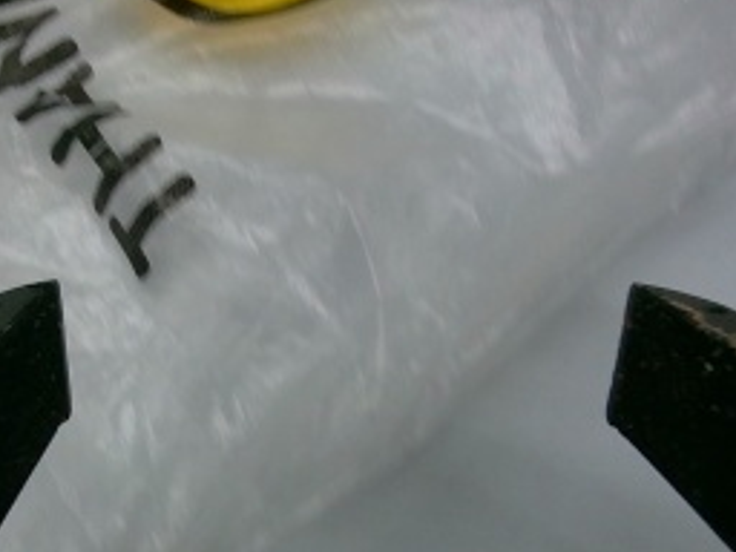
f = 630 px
| pixel (162,93) distance to camera (millimeters) | 179 |
| pixel (93,510) depth from viewpoint (millimeters) | 124 |
| camera range to pixel (472,472) (millimeters) | 140 |
